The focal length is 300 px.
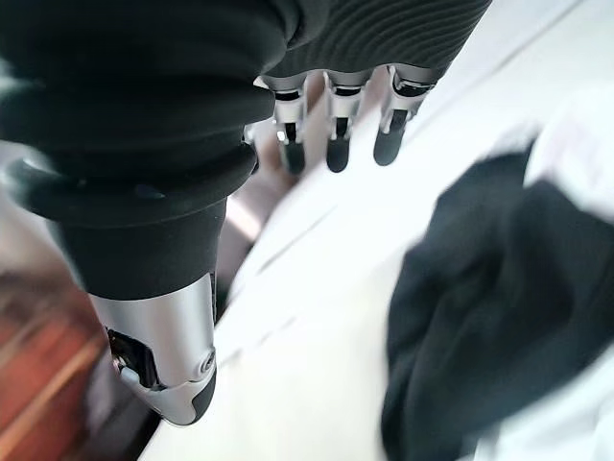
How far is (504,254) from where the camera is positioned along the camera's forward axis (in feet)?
0.701

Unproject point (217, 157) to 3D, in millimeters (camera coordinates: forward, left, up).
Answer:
(66, 16, 19)

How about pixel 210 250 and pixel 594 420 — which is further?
pixel 594 420

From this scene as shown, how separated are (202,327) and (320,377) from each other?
1.084 feet

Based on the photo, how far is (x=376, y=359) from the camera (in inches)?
12.94

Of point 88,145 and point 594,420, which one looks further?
point 594,420

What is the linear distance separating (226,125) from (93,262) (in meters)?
0.042

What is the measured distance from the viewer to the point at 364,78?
127 mm

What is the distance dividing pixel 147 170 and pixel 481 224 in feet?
0.848

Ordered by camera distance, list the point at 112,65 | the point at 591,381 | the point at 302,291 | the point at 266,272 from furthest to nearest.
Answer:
the point at 266,272 → the point at 302,291 → the point at 591,381 → the point at 112,65

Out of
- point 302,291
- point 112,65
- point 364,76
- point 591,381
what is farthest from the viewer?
point 302,291

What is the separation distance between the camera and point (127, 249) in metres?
0.067

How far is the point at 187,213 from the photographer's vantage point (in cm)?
6.6

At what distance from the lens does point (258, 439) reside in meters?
0.386

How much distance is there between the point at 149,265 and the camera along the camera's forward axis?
7.0cm

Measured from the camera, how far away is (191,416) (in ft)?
0.316

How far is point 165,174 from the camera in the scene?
0.060m

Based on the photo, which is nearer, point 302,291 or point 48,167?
point 48,167

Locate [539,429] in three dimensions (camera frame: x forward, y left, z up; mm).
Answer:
(180, -147, -110)

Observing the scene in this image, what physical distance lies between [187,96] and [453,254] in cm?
24.6

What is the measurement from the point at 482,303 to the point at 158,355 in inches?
7.99

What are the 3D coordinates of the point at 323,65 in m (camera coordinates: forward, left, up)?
(0.092, -0.009, 0.054)

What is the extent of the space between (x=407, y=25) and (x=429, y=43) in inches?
0.53
